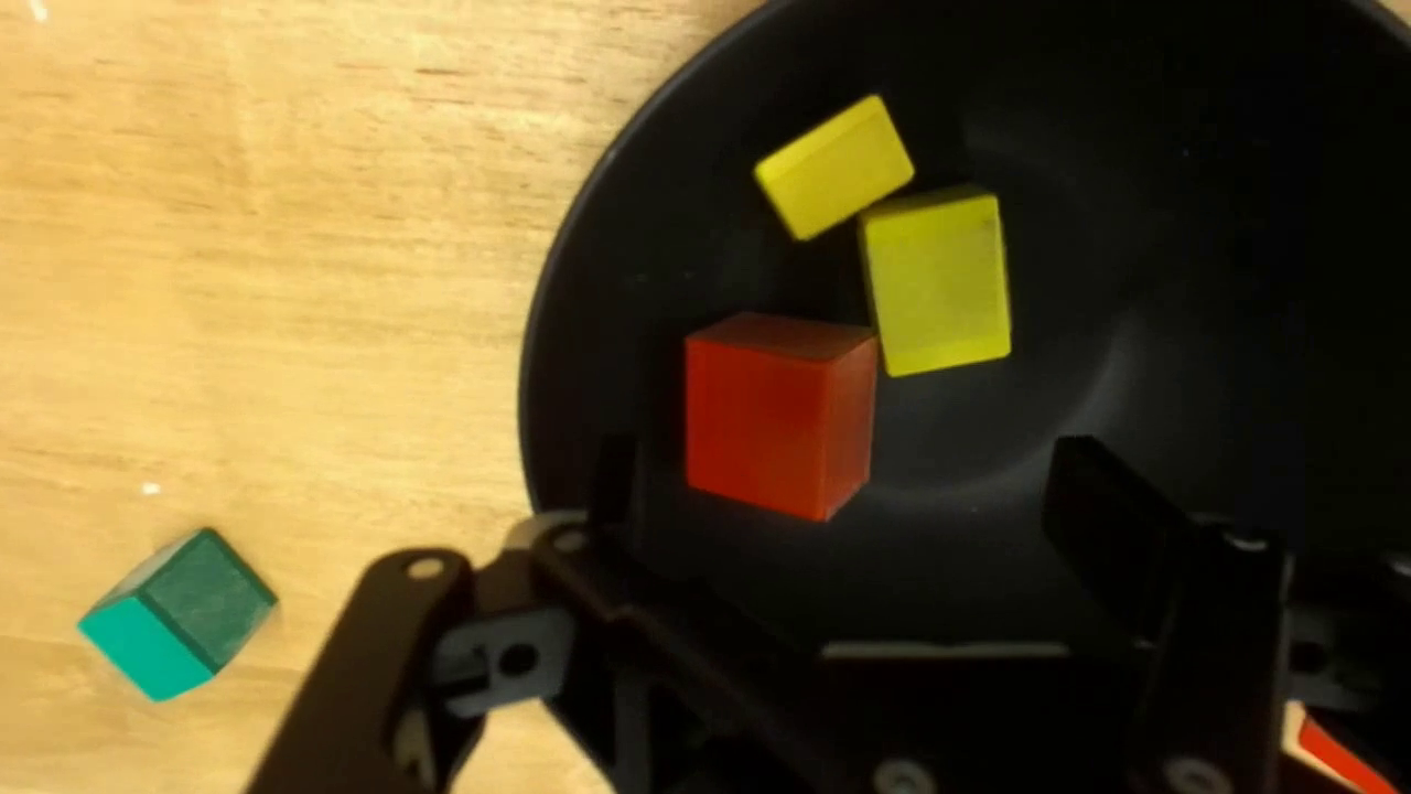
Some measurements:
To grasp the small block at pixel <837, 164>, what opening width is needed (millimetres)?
Somewhere near 28 mm.

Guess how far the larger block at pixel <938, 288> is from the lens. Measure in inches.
The larger block at pixel <938, 288> sits about 6.6 in away.

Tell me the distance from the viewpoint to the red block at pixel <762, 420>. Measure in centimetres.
Its depth is about 16.8 cm.

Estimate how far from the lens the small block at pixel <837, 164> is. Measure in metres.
It's roughly 0.161 m from the lens.

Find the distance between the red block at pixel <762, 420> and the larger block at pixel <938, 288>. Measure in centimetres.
Just about 4.6 cm.

